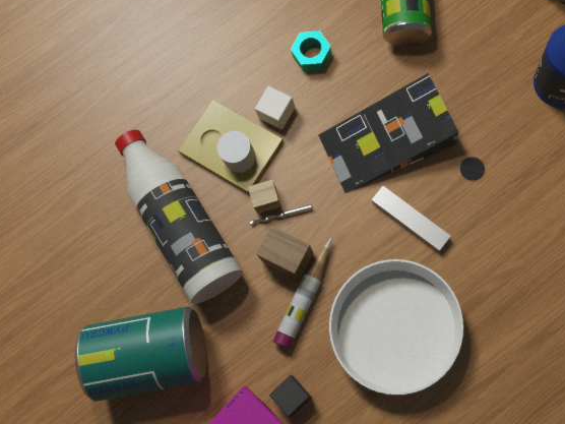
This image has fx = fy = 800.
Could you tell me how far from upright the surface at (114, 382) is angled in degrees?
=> 46°
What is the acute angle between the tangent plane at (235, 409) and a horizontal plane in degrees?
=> 0°
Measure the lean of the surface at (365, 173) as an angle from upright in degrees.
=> 74°
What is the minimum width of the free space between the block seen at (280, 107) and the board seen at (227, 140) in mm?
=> 9 millimeters
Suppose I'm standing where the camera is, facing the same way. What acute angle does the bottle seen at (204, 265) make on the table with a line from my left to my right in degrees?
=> 58°
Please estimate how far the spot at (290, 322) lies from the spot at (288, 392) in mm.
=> 69 millimeters
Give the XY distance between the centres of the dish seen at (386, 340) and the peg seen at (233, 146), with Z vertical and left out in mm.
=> 247 millimeters
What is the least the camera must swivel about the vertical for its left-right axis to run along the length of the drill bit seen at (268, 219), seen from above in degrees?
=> 13°
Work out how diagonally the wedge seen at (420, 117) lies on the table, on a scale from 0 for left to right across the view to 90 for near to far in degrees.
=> 23°
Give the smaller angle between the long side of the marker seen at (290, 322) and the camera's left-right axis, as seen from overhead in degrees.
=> 64°
